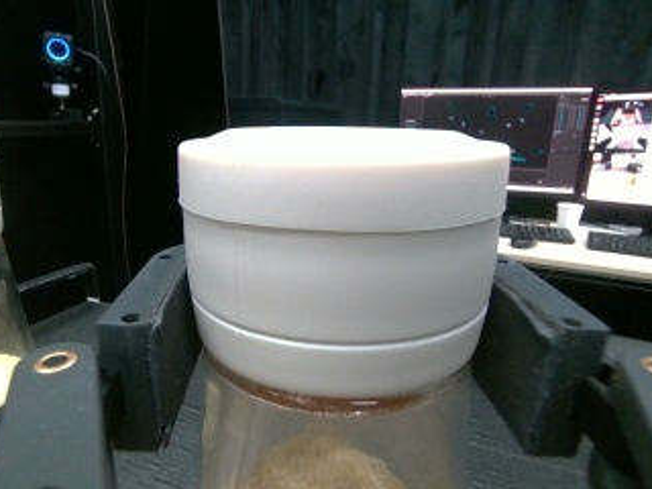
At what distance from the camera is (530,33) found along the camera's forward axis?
219.3 cm

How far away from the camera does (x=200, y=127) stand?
1089 millimetres

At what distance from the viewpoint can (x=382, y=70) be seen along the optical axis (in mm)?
2443

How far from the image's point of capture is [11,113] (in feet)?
3.178

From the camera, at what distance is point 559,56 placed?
7.161 ft

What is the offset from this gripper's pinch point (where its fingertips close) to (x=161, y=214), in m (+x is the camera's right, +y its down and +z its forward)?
(-0.444, -0.087, 1.054)

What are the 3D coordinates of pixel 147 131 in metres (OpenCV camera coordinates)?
(-0.456, -0.289, 1.096)

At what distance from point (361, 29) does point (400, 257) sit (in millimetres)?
2634

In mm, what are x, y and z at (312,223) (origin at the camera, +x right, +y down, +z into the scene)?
(-2, -3, 61)

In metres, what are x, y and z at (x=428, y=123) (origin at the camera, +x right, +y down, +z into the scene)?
(0.372, -0.443, 1.654)

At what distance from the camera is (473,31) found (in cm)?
226.5

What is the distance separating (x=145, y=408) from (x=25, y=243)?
3.897 ft

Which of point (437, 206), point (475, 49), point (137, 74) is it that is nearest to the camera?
point (437, 206)

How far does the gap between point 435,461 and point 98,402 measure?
0.058m

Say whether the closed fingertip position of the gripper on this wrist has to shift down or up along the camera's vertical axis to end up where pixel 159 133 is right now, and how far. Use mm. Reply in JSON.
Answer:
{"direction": "up", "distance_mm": 292}

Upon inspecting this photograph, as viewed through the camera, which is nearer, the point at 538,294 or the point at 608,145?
the point at 538,294

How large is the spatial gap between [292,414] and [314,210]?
35mm

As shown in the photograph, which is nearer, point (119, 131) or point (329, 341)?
point (329, 341)

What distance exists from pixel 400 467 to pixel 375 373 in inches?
0.81

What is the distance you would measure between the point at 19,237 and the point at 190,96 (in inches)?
21.20

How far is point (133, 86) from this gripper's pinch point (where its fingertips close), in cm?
115.5

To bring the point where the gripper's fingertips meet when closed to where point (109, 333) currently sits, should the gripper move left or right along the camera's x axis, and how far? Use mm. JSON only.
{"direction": "left", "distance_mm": 34}

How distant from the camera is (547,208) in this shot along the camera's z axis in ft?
5.479

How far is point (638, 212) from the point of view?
1.586m

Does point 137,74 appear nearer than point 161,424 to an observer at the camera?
No

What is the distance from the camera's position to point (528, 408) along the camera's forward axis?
0.077 m

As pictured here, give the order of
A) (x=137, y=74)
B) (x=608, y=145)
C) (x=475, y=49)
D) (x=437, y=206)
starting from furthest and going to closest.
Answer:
(x=475, y=49)
(x=608, y=145)
(x=137, y=74)
(x=437, y=206)
